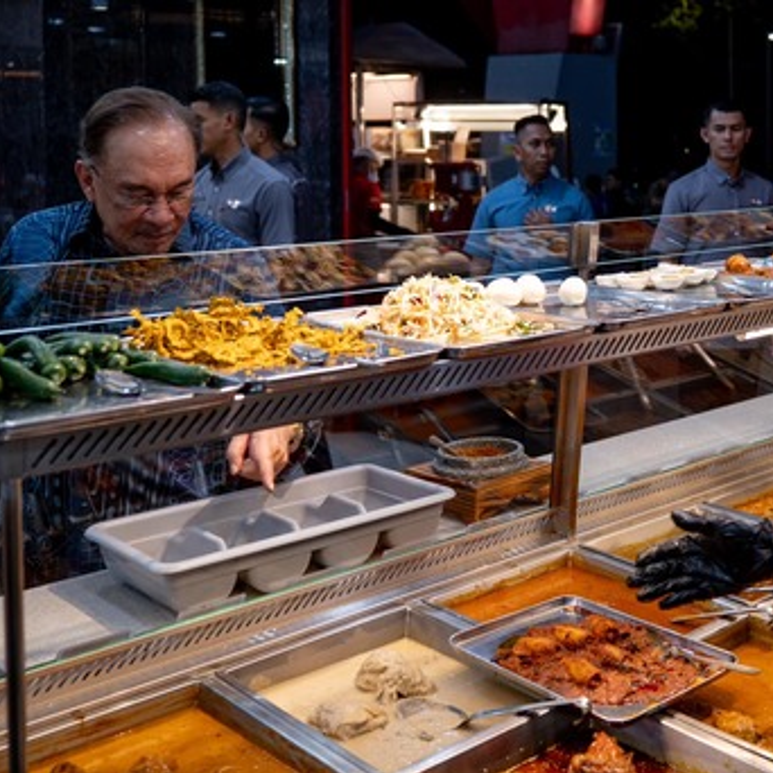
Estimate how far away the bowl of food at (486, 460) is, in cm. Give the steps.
Edge pixels: (433, 458), (528, 457)
Real span ~ 25.0 cm
Span in pixels = sqrt((528 - 433)**2 + (458 - 457)**2) = 95 px
Focal length ~ 1190 px
Depth = focal length * real span / span in pixels = 1190 * 25.0 / 95 = 313.2 cm
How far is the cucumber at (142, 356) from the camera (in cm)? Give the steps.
Edge pixels: (126, 362), (161, 358)
Real span ~ 5.7 cm
Span in pixels = sqrt((161 - 126)**2 + (362 - 358)**2) = 35 px
Depth = focal length * real span / span in pixels = 1190 * 5.7 / 35 = 193.8 cm
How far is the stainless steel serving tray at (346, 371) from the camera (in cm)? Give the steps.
Edge pixels: (242, 381), (440, 347)
Real span ~ 33.8 cm
Span in pixels = sqrt((440 - 242)**2 + (381 - 347)**2) = 201 px
Depth = focal length * real span / span in pixels = 1190 * 33.8 / 201 = 200.1 cm
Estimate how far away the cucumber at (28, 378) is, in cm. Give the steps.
Edge pixels: (0, 361), (58, 397)
Real span ~ 10.0 cm
Span in pixels = sqrt((58 - 0)**2 + (397 - 361)**2) = 68 px
Depth = focal length * real span / span in pixels = 1190 * 10.0 / 68 = 175.0 cm
